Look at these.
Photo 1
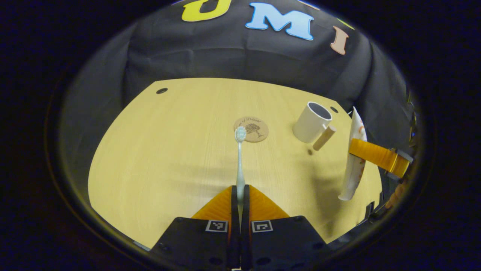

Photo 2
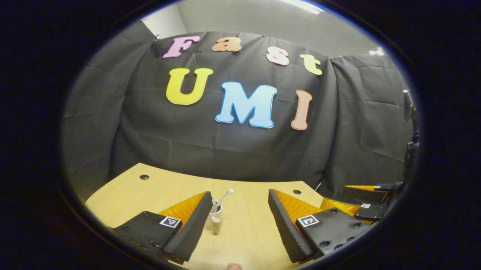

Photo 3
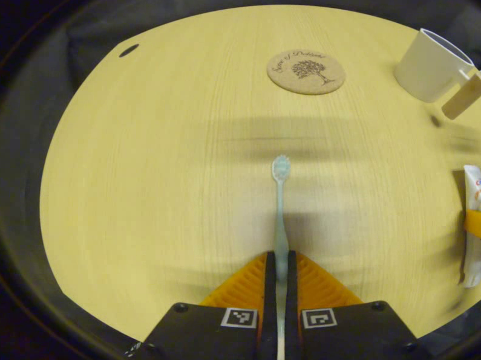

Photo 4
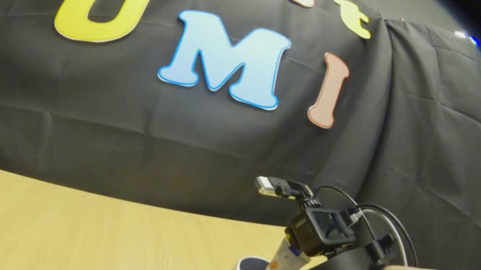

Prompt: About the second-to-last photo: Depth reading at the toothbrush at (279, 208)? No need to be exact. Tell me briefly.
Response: 15 centimetres from the camera.

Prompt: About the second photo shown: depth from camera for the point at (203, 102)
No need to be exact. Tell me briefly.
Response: Somewhere near 80 centimetres.

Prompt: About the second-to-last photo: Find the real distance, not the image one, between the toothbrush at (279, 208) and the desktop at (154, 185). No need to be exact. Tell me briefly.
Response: ~13 centimetres

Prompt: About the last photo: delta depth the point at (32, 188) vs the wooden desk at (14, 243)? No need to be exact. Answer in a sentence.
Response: That's about 19 centimetres.

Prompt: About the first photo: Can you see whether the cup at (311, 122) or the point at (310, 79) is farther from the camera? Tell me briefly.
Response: the point at (310, 79)

